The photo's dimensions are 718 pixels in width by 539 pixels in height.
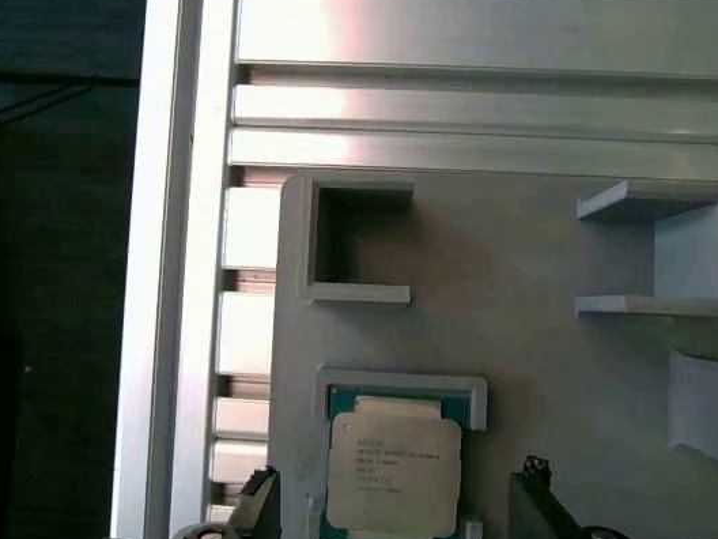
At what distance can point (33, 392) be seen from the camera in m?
1.061

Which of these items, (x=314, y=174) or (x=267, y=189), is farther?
(x=267, y=189)

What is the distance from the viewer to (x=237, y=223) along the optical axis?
20.5cm

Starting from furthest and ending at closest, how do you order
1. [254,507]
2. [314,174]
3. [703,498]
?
[703,498] > [314,174] > [254,507]

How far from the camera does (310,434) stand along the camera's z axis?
19.2cm

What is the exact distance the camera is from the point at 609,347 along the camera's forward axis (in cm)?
18.9

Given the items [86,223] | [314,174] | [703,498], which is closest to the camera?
[314,174]

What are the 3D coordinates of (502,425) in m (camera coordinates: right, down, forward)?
(0.051, 0.055, 0.190)

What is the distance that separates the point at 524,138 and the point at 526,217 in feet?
0.102

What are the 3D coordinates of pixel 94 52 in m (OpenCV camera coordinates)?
(-0.544, -0.447, 1.104)

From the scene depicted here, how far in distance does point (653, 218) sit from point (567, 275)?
0.034 metres

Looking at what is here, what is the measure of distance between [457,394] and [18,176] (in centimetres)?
118.9

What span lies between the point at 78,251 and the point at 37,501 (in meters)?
0.499

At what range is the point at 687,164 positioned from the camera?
0.646 ft

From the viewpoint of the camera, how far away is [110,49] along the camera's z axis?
3.610ft

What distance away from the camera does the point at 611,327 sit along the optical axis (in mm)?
189

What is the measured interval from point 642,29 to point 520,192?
79 millimetres

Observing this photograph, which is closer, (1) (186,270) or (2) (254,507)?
(2) (254,507)

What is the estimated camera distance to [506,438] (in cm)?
18.9

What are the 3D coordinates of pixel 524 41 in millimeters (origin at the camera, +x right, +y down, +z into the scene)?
(62, -86, 202)

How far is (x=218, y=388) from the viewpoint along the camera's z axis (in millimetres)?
205

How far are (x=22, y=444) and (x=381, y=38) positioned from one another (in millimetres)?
1170
